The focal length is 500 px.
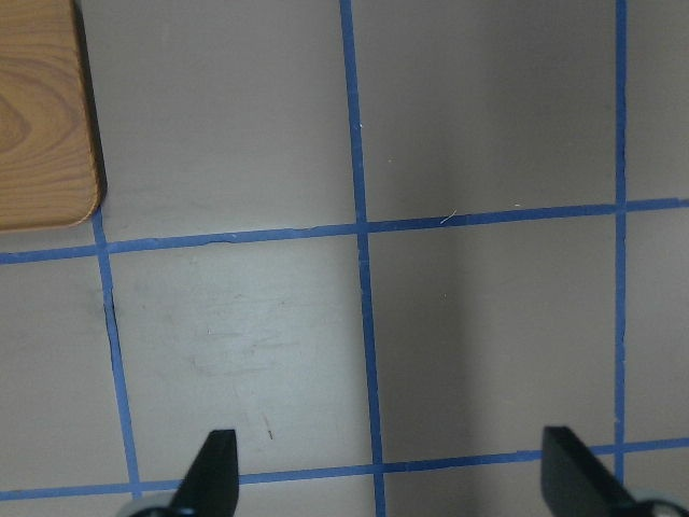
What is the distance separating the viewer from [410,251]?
464 millimetres

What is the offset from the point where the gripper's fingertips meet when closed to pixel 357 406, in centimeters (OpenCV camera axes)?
(-0.3, 8.6, 32.3)

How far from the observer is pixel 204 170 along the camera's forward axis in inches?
17.78

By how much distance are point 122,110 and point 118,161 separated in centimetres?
4.5

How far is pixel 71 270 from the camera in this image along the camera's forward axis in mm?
462

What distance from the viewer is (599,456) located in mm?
494

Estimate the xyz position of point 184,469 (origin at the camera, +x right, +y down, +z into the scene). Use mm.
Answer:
(-162, 208, 490)

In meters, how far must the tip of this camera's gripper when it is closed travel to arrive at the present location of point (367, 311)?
0.311

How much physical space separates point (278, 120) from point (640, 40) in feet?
1.082

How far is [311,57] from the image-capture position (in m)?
0.440

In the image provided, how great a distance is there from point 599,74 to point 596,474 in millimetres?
424

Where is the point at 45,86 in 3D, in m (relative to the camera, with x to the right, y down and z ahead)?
(-0.268, -0.151, 0.437)

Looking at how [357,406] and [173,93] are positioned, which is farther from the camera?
[357,406]

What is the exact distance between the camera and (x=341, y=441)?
48.8cm

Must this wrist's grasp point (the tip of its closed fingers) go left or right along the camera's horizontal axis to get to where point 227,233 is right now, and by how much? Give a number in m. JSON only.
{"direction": "left", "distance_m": 0.124}

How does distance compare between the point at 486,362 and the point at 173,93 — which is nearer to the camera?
the point at 173,93

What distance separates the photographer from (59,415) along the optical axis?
0.481m

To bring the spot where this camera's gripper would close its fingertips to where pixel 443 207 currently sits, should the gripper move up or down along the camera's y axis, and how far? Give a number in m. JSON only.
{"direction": "up", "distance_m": 0.105}

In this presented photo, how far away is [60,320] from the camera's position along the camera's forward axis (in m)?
0.468

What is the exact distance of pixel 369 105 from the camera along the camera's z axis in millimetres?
446

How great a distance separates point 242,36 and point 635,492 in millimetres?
580

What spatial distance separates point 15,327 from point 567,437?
50.2cm

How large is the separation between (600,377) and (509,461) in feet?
0.396

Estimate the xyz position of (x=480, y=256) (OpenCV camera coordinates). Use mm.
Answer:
(123, -1, 465)

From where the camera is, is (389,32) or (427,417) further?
(427,417)
